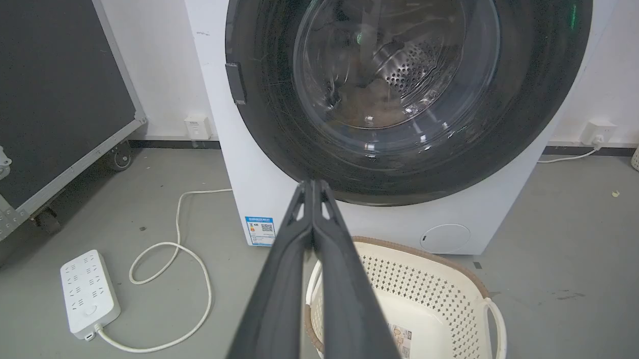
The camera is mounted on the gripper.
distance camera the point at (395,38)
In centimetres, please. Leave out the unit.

39.2

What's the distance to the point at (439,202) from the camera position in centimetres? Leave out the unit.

53.9

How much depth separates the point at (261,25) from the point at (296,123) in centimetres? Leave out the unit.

9.7

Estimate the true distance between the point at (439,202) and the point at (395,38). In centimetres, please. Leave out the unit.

34.1

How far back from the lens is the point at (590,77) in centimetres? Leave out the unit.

85.5

